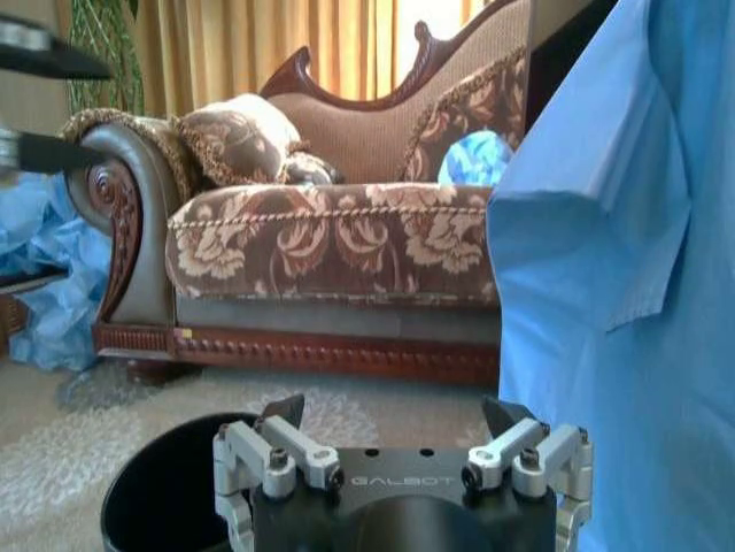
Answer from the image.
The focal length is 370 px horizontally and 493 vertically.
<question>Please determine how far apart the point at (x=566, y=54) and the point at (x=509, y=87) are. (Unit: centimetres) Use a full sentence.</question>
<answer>distance from the point at (x=566, y=54) to the point at (x=509, y=87) is roughly 107.7 cm</answer>
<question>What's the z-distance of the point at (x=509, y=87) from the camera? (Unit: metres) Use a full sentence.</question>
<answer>Seen from the camera, the point at (x=509, y=87) lies at a depth of 1.474 m.</answer>
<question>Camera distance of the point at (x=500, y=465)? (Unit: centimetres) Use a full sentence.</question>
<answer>The depth of the point at (x=500, y=465) is 12.6 cm.</answer>
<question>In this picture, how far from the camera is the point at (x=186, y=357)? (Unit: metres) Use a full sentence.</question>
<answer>Seen from the camera, the point at (x=186, y=357) lies at a depth of 1.102 m.</answer>
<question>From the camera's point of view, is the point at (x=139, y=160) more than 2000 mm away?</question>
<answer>No</answer>
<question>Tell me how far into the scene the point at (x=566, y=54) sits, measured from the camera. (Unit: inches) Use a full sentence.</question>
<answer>The camera sees the point at (x=566, y=54) at a depth of 19.6 in.</answer>
